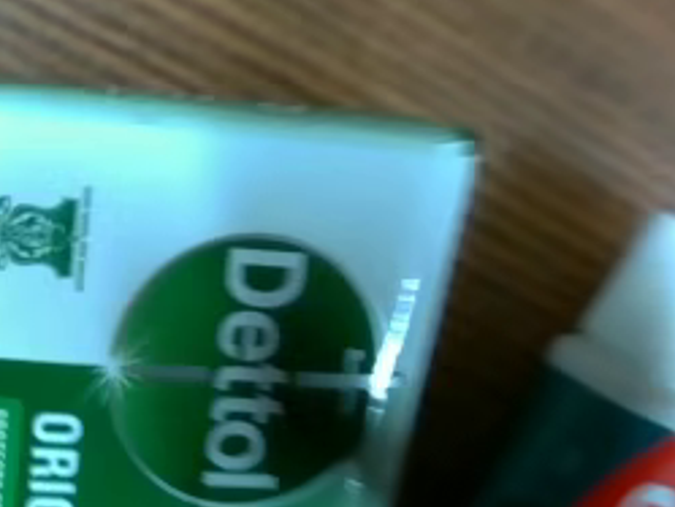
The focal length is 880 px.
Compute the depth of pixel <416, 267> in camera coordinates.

9.3 centimeters

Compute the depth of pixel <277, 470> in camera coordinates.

9.2 centimeters

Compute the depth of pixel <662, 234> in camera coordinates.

11.3 centimeters

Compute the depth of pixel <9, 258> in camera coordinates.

8.0 centimeters

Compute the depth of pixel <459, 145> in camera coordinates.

9.3 centimeters

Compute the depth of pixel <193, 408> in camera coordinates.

8.7 centimeters

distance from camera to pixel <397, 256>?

9.2 centimeters

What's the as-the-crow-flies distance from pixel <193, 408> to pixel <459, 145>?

3.8 centimeters

